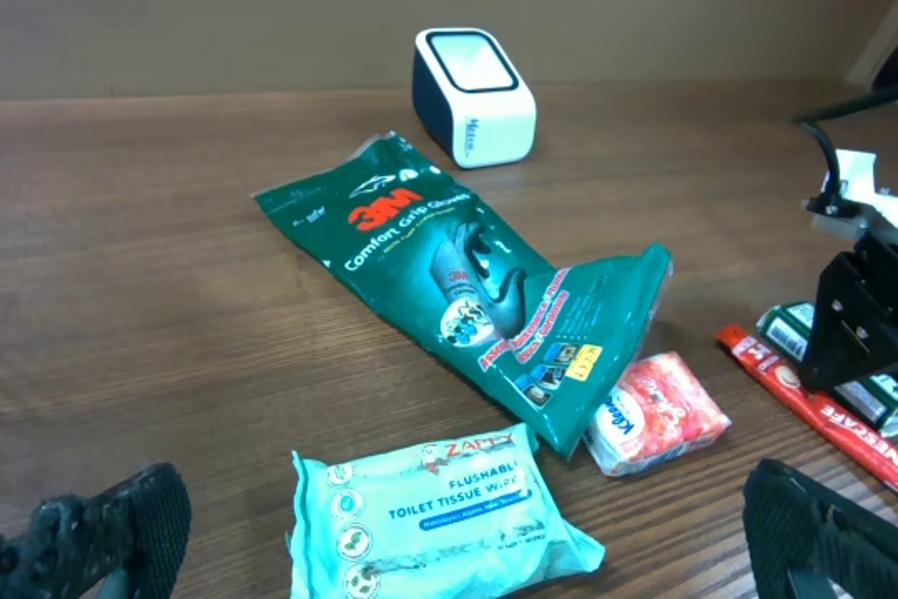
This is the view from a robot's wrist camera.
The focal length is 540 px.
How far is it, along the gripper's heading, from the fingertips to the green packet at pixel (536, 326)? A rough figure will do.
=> For the fingertips to be even with the green packet at pixel (536, 326), the arm must advance 21 centimeters.
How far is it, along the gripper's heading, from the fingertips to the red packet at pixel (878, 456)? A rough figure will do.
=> The red packet at pixel (878, 456) lies ahead of the gripper tips, along the gripper axis, by 16 centimeters.
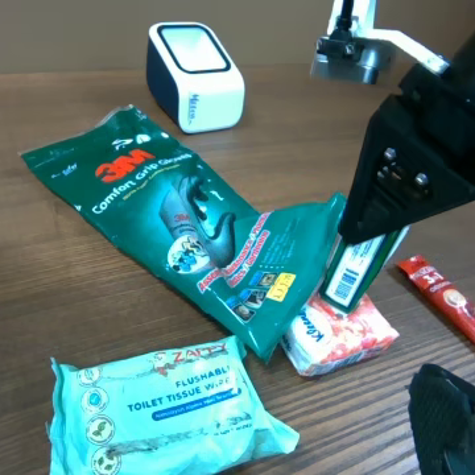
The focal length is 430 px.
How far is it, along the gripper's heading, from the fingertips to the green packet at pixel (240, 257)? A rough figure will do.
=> For the fingertips to be even with the green packet at pixel (240, 257), the arm must advance 22 centimeters.
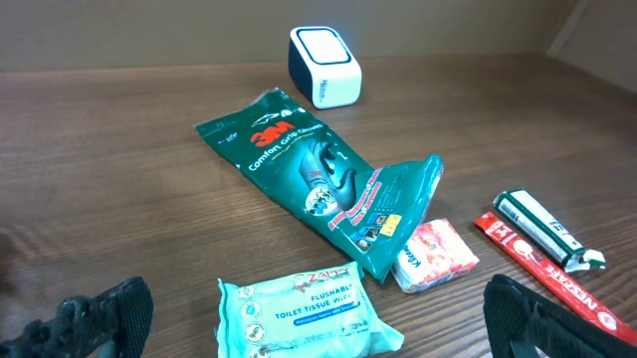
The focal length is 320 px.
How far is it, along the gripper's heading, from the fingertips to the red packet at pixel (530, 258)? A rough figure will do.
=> For the fingertips to be even with the red packet at pixel (530, 258), the arm must advance 18 centimeters.
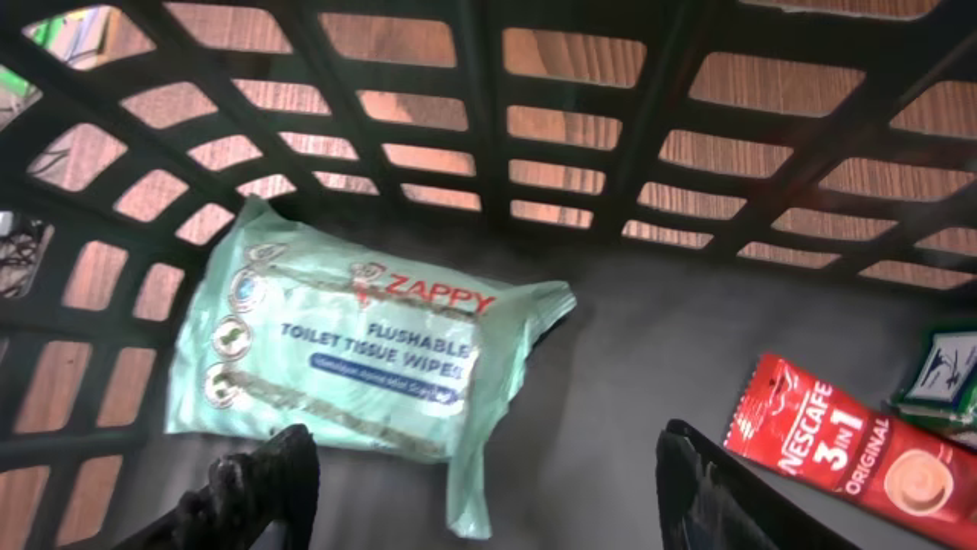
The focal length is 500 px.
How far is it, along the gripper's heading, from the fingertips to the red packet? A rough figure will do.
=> For the fingertips to be even with the red packet, the arm must advance 4 centimeters.
